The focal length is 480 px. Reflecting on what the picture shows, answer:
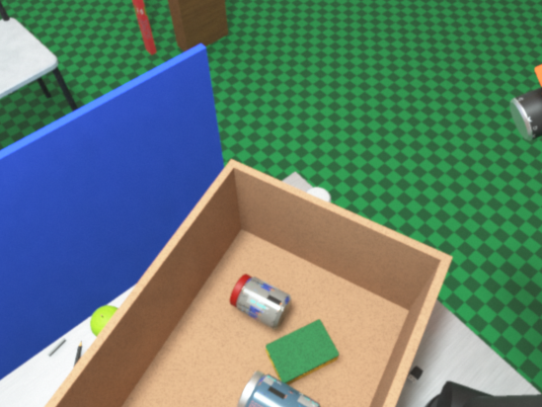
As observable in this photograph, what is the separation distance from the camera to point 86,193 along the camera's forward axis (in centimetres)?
118.3

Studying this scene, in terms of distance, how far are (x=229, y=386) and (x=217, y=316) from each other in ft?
0.428

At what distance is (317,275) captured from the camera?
3.150 ft

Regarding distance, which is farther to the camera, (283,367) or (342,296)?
(342,296)

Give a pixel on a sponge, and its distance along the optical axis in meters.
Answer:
(301,352), 0.844 meters

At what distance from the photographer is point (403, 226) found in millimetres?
2001

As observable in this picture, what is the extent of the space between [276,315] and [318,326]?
8.1 centimetres

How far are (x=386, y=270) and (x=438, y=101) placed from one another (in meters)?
1.787

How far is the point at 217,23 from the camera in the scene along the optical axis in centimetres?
258.1

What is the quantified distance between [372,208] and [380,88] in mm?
739

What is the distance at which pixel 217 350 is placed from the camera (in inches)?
34.69

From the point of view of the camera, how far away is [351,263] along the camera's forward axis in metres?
0.888

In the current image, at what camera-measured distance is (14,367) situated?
1.474 metres

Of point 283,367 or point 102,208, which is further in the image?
point 102,208

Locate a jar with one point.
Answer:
(276, 406)

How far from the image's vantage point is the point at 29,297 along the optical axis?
1300 millimetres

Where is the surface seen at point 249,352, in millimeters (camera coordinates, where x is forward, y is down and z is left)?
(879, 272, 40)

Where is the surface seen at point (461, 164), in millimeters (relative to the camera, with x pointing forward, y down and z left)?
(2174, -177, -865)
